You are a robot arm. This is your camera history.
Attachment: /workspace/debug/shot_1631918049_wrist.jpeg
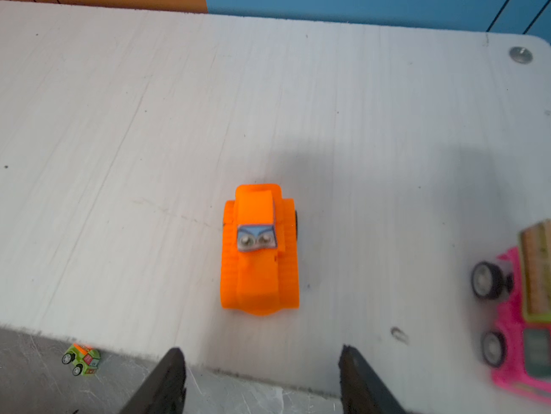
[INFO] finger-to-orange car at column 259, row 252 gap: 3.4 cm
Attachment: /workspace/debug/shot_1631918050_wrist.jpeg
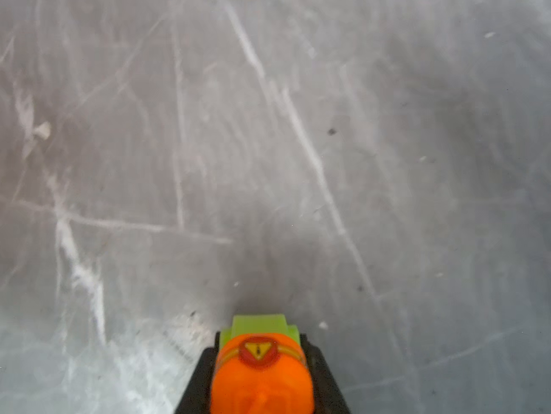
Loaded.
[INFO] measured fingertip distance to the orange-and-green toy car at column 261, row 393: 3.1 cm
